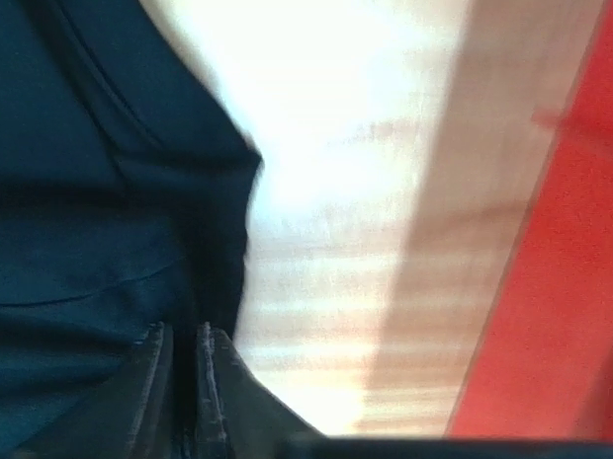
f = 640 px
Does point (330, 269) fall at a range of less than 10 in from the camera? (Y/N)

Y

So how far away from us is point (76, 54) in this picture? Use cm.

14.4 cm

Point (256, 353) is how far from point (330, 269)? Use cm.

3.4 cm

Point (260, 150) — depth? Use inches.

6.5 in

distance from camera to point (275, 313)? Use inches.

7.4 in

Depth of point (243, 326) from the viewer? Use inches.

7.3 in

